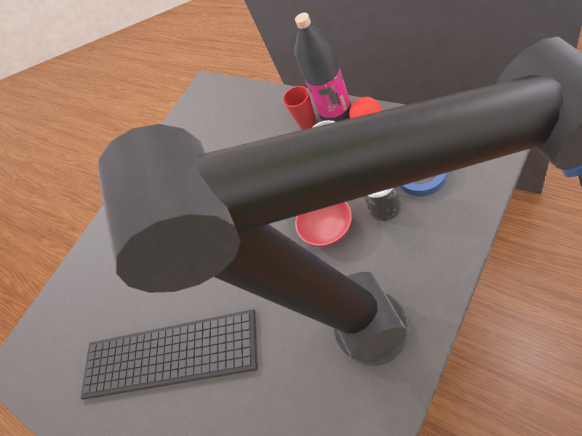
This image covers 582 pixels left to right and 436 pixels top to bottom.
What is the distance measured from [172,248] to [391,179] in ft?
0.74

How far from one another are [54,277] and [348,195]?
1102 mm

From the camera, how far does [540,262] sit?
1.62 meters

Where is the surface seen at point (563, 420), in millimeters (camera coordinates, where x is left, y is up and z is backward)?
(-832, -618, -1381)

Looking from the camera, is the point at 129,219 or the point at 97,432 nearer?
the point at 129,219

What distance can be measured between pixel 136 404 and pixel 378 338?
575 millimetres

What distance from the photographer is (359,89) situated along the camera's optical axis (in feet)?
5.66

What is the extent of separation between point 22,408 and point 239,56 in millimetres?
2263

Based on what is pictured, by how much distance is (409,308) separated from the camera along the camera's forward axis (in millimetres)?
901

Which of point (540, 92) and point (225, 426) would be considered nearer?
point (540, 92)

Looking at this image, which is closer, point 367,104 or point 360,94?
point 367,104

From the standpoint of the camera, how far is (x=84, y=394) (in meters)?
1.03

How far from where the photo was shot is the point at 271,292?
54.8cm

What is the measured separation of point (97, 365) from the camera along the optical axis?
3.466ft

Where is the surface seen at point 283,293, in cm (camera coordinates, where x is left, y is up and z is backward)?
(0.9, -9.4, -56.0)

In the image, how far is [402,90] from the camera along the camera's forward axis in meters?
1.61

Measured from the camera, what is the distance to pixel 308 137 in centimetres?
43.7
